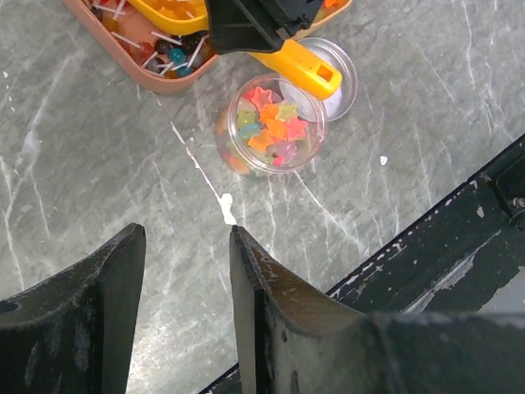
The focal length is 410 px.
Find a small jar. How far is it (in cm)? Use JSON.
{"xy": [270, 128], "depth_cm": 36.4}
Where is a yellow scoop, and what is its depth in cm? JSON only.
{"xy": [294, 62], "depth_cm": 30.3}
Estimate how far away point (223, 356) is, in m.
0.370
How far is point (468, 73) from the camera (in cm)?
46.1
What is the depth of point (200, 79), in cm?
38.6
